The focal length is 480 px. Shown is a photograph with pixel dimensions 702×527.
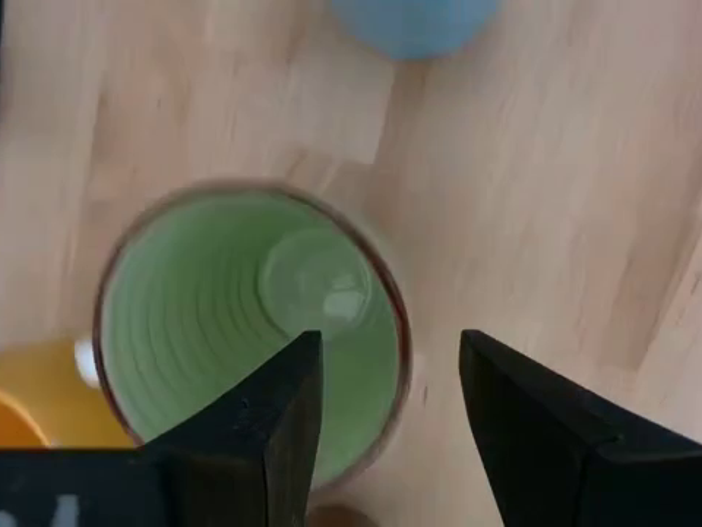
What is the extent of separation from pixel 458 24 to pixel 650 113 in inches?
3.48

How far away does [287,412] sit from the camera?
68 millimetres

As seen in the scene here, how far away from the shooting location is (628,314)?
20.7 centimetres

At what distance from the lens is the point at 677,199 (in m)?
0.198

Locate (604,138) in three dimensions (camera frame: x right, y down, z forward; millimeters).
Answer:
(108, -53, 199)

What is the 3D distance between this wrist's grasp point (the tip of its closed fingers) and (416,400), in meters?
0.129

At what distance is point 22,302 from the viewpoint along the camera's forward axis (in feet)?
0.829

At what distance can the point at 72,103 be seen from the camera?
0.233m

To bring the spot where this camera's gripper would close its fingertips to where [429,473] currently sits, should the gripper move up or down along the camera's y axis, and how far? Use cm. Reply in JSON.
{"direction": "down", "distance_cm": 8.4}

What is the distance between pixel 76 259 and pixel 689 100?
0.964 ft

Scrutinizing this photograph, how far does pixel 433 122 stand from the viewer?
0.209 metres

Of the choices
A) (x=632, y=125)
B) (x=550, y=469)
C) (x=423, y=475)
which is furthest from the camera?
(x=423, y=475)

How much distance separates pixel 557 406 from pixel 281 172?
17.8 centimetres

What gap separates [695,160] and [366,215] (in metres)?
0.140

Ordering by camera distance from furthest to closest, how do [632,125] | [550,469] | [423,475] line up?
[423,475], [632,125], [550,469]

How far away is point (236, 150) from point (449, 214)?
0.104 meters

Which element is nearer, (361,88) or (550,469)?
(550,469)

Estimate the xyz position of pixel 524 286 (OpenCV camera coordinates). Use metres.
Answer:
(0.078, 0.010, 0.212)

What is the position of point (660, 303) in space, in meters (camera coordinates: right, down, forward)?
(0.135, 0.018, 0.204)

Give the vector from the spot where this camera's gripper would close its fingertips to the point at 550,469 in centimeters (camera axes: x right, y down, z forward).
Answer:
(1.8, 1.1, -4.1)

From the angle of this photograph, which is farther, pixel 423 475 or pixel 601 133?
pixel 423 475

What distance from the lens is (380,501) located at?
23.7 cm

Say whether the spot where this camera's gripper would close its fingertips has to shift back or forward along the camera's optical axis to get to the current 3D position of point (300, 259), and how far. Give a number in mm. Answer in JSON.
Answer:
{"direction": "forward", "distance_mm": 112}

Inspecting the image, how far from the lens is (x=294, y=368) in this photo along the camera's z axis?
83 millimetres

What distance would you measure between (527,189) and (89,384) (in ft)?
0.633

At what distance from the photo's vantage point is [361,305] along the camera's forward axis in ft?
0.717

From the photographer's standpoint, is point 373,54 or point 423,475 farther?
point 423,475
